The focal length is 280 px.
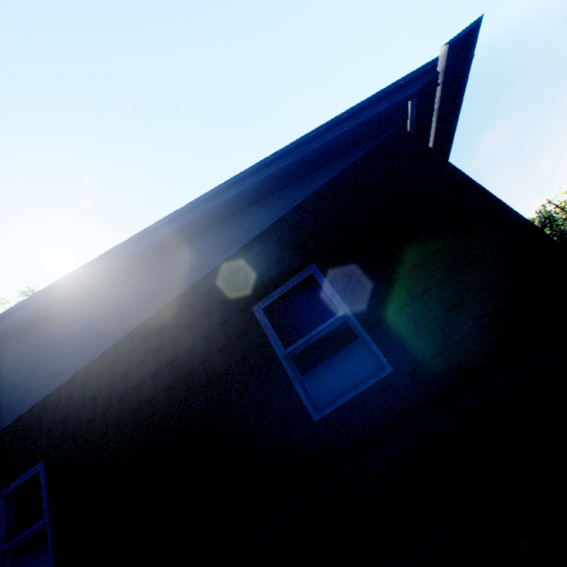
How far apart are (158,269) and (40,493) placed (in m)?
7.77

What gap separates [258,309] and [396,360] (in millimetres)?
1792

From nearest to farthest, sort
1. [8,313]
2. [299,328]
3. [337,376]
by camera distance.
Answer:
[8,313] < [299,328] < [337,376]

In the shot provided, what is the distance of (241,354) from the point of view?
3.69m

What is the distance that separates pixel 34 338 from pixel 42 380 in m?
0.93

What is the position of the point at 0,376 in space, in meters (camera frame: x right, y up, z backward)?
(-5.26, -1.72, -5.27)

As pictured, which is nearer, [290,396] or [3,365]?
[290,396]

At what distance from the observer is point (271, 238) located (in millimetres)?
4102

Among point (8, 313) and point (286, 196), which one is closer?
point (286, 196)

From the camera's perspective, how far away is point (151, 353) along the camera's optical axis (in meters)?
4.20

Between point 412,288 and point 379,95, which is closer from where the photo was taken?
point 412,288

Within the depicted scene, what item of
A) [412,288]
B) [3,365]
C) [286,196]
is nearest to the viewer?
[412,288]

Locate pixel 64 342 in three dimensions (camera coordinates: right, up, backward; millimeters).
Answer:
(-3828, -1029, -4949)

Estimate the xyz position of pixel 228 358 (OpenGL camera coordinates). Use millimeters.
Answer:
(-731, -989, -3744)

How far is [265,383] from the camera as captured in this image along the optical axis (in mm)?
3465

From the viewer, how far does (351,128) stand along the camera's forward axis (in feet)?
11.8

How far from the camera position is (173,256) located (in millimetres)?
4676

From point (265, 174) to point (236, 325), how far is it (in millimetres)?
2091

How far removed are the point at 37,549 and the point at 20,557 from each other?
0.67 metres

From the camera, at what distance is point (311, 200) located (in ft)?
13.3

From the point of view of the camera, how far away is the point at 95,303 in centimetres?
498

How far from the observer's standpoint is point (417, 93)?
3.45 meters

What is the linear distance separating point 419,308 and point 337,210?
5.44 feet
